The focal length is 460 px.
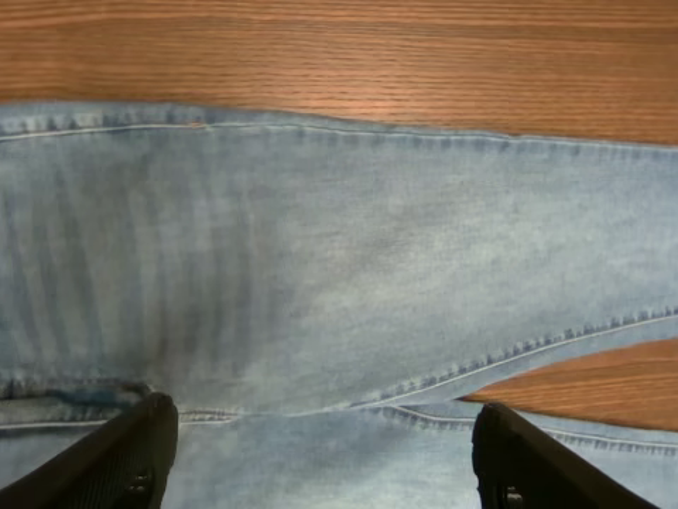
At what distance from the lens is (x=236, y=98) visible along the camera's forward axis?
32.3 cm

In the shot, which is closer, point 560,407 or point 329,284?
point 329,284

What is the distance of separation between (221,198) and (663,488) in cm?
48.6

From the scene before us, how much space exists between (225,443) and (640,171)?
409mm

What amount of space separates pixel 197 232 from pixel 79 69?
13.2 centimetres

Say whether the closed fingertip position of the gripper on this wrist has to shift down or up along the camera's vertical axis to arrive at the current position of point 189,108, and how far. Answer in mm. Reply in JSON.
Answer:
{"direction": "up", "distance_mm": 136}

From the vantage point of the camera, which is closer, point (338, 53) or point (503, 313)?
point (338, 53)

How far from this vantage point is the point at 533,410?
401 mm

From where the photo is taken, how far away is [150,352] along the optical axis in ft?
1.09

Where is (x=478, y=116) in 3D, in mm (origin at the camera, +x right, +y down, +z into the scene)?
(108, -107, 360)

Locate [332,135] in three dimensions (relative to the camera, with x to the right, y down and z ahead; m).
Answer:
(-0.005, -0.088, 0.339)

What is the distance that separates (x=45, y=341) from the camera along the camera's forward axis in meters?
0.32

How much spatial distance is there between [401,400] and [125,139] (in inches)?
11.34

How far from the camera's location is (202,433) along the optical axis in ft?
1.14

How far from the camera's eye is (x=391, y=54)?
341 mm

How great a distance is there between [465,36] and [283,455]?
355mm

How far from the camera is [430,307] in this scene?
0.37m

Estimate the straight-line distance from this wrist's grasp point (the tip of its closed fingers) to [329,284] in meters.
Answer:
0.26

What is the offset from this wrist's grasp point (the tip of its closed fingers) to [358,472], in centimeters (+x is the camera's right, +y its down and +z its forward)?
(1.8, 14.5, 28.0)

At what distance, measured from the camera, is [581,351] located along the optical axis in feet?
1.32

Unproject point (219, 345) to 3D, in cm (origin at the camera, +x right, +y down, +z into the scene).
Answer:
(-8.9, 6.8, 34.1)

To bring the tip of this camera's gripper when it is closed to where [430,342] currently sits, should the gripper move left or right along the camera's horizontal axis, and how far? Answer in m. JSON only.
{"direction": "right", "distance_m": 0.077}

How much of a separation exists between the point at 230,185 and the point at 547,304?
0.910 feet

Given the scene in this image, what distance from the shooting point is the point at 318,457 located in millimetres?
367

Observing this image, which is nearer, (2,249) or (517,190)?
(2,249)
